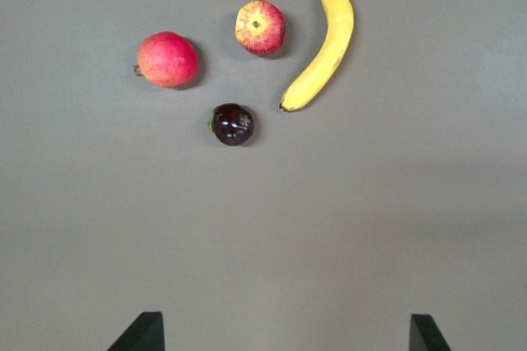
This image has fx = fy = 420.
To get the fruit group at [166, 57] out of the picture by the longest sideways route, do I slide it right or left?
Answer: right
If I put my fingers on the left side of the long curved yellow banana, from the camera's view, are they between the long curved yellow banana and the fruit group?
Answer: yes
